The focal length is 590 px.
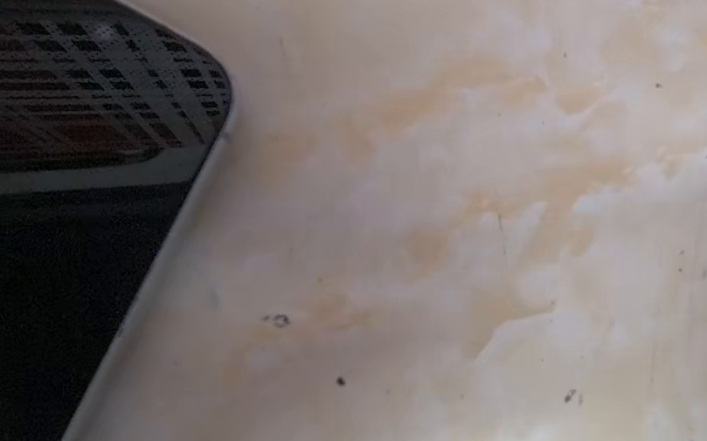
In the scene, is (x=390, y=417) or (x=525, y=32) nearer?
(x=390, y=417)

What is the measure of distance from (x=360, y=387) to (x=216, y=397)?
0.031 metres

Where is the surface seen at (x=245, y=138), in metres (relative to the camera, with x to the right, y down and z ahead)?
(-0.022, -0.017, 0.157)

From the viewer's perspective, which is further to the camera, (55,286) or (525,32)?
(525,32)

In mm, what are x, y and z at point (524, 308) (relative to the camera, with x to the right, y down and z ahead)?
(46, 22, 154)

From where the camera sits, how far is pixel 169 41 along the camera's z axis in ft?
0.487

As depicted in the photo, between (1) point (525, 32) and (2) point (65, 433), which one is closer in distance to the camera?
(2) point (65, 433)

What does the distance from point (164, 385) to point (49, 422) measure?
0.066ft

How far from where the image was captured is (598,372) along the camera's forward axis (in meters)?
0.152

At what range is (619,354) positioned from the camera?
0.503ft

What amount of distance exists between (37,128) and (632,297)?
0.143 m

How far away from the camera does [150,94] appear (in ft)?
0.481

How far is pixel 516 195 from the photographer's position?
0.160m

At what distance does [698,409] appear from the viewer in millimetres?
152

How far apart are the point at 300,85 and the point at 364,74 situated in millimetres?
16

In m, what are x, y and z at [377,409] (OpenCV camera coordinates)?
(0.007, 0.044, 0.147)

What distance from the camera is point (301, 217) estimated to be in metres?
0.154

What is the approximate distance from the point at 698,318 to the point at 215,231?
0.134m

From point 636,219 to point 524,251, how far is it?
0.123 feet

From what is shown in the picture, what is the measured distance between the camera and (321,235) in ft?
0.505

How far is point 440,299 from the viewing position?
153 mm
